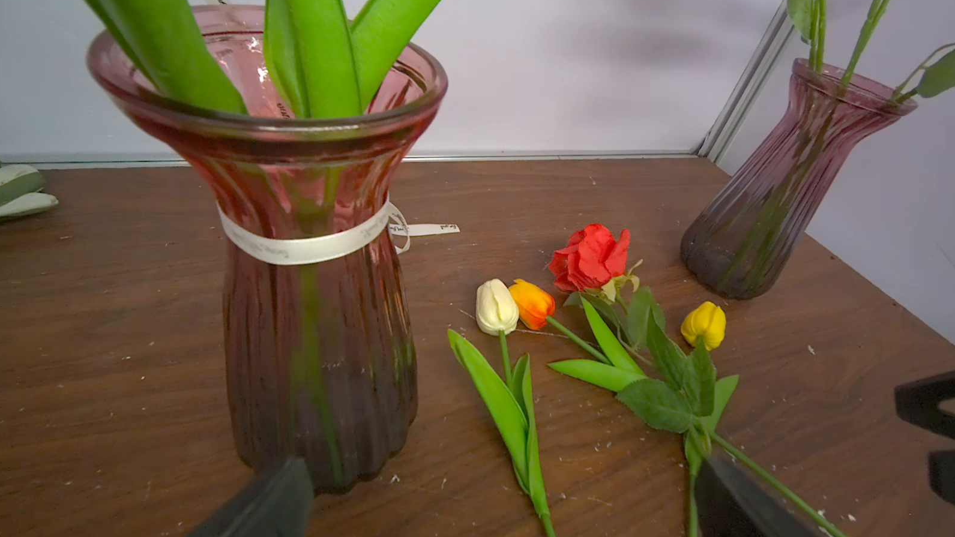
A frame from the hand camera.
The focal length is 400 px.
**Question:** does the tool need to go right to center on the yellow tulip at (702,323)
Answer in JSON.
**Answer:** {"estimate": true}

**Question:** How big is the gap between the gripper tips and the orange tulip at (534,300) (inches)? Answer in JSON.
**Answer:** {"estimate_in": 9.9}

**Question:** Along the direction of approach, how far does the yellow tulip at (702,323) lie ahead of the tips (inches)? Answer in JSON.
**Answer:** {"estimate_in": 9.2}

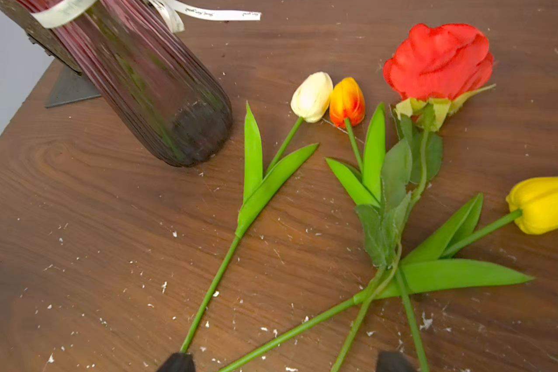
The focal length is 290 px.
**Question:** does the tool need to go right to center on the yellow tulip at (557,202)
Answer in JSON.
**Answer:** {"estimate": true}

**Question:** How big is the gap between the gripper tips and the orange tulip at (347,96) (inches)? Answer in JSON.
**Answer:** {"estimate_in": 9.5}

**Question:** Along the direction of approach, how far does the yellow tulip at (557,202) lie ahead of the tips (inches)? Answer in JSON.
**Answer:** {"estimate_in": 4.1}

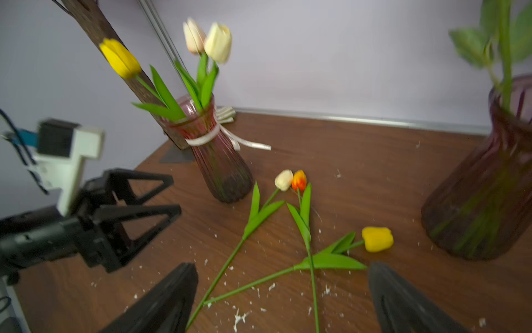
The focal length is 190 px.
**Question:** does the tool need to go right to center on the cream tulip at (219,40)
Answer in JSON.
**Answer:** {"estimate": false}

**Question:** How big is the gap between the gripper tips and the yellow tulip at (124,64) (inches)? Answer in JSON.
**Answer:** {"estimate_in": 14.2}

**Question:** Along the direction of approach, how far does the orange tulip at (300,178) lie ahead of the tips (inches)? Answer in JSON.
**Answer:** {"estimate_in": 11.6}

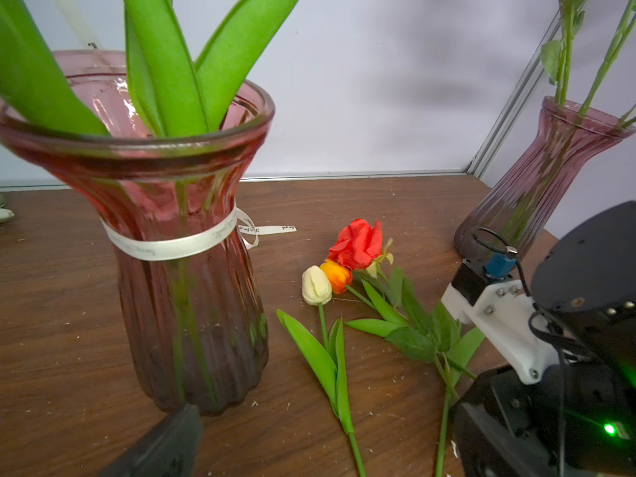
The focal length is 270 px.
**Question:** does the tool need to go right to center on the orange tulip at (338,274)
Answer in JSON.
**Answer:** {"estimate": true}

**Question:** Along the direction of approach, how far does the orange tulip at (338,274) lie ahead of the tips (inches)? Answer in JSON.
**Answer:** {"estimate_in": 8.6}

